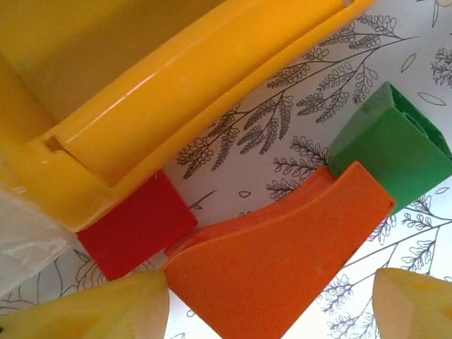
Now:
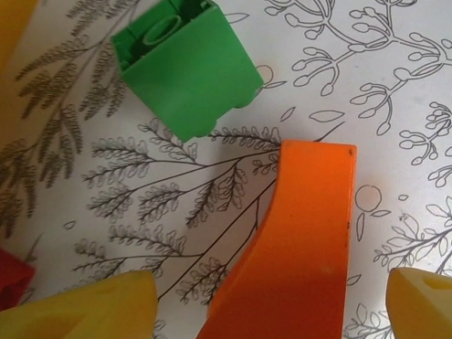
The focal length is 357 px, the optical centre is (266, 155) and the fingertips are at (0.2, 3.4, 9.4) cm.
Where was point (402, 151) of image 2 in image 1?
out of view
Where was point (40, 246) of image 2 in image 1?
[209, 200]
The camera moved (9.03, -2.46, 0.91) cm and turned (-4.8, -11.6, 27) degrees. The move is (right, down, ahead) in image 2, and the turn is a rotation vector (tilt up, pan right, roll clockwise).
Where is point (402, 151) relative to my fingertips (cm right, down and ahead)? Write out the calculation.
Match in image 1: out of view, so can't triangulate
Depth ≈ 12.0 cm
Right of the camera = (x − centre x) × depth ÷ focal length = (402 − 266) × 12.0 ÷ 357 = 4.6 cm
Down from the camera = (y − centre y) × depth ÷ focal length = (151 − 155) × 12.0 ÷ 357 = -0.1 cm
From the fingertips = (right, down, depth) − fingertips = (4.6, -0.1, 12.0) − (0.2, 3.4, 9.4) = (4.4, -3.5, 2.6) cm
Between the fingers? no
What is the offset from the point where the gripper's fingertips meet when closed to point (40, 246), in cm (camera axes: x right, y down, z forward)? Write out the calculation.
Match in image 1: (209, 200)
Lens distortion: small
Without the rotation = (209, 200) rotated by (4.8, 11.6, -27) degrees = (299, 175)
Disparity in x = 299 − 40 = 259 px
Pixels from centre = 299 − 266 = 33 px
Depth = (focal length × move right − pixels from centre × move ahead) ÷ disparity = (357 × 9.03 − 33 × 0.91) ÷ 259 = (3223.71 − 30.03) ÷ 259 = 3193.68 ÷ 259 = 12.3 cm
Right of the camera = (x − centre x) × depth ÷ focal length = (40 − 266) × 12.3 ÷ 357 = -7.8 cm
Down from the camera = (y − centre y) × depth ÷ focal length = (246 − 155) × 12.3 ÷ 357 = 3.1 cm
From the fingertips = (right, down, depth) − fingertips = (-7.8, 3.1, 12.3) − (0.2, 3.4, 9.4) = (-8.0, -0.3, 2.9) cm
Between the fingers? no
